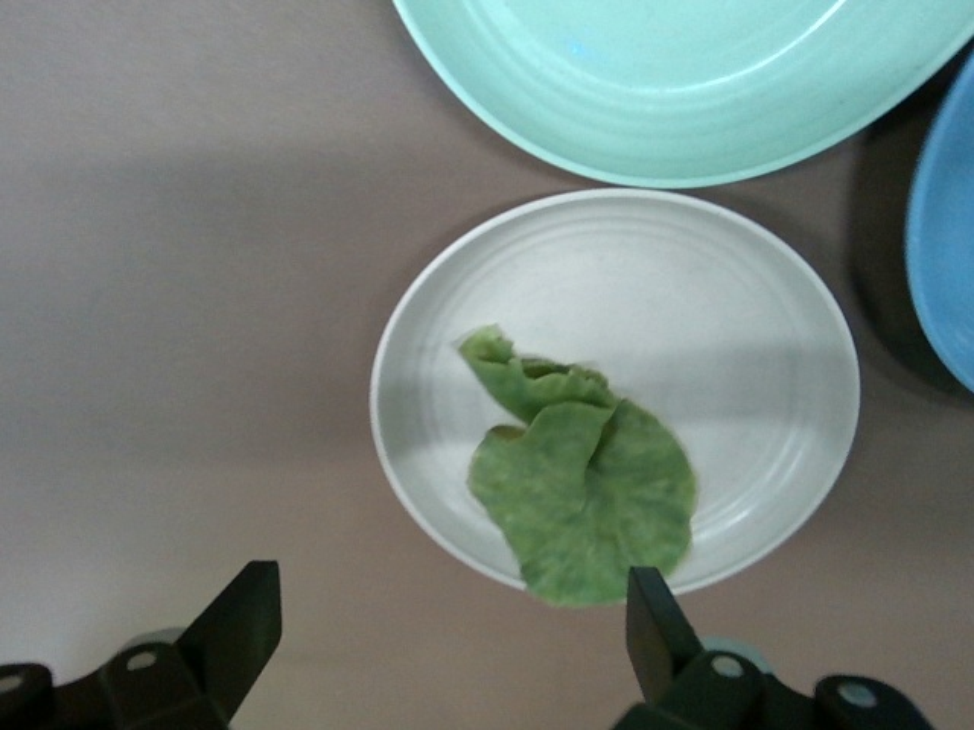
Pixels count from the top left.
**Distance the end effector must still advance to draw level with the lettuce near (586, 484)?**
10.6 cm

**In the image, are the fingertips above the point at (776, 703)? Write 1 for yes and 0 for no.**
1

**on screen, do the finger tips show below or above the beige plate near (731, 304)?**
below

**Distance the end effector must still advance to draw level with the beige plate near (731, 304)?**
7.6 cm

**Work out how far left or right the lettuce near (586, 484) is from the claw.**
5.3 cm to the right

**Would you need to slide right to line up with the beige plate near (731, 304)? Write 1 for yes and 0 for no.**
1

